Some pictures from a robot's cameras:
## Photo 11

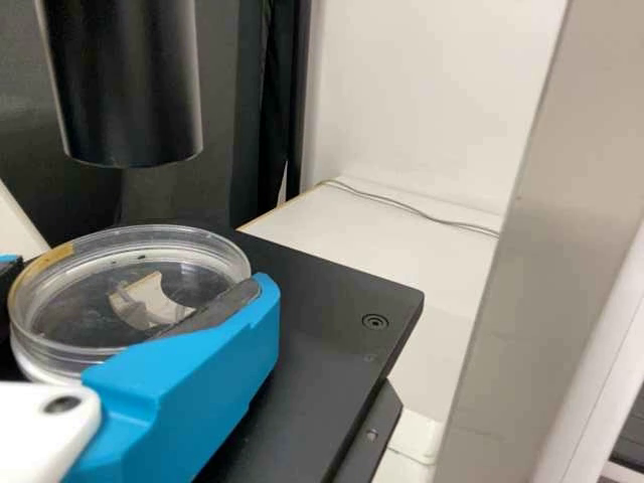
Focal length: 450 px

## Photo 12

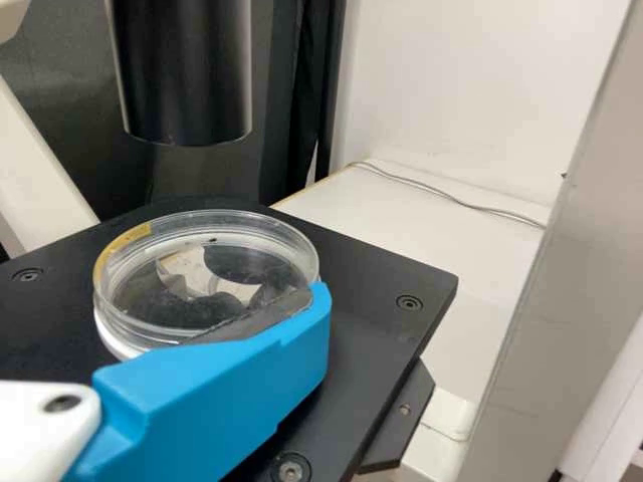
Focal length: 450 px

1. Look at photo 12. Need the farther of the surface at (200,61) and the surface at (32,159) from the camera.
the surface at (32,159)
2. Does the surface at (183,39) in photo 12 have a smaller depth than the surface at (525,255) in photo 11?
nope
